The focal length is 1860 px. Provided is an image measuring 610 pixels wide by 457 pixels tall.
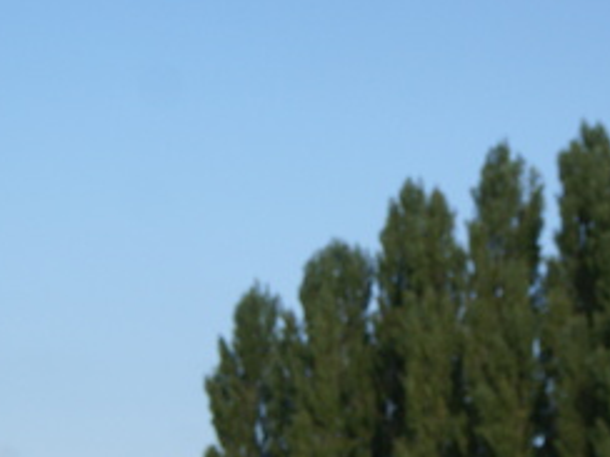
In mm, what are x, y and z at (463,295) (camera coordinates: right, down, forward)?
(3127, 1330, 36500)

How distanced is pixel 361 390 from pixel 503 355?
3.47 m

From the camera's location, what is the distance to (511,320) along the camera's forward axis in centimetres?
3557

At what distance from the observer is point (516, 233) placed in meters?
36.7

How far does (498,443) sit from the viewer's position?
35.0 m

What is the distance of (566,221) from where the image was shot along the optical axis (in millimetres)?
36213

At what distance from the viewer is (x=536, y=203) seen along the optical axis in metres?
37.0

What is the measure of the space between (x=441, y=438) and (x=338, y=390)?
252cm

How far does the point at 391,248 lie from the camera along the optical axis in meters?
37.9

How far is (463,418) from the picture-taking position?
3595cm

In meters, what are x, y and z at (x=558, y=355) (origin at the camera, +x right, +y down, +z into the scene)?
(4.83, 2.43, 35.08)

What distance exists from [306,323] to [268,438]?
264 cm

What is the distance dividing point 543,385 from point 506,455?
1.65 m

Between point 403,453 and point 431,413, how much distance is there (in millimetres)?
947

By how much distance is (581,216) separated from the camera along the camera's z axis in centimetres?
3616

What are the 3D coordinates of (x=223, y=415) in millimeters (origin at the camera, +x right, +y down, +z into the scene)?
(-1682, 3893, 38657)

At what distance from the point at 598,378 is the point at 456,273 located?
3.97 m

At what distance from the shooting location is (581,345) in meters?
34.9
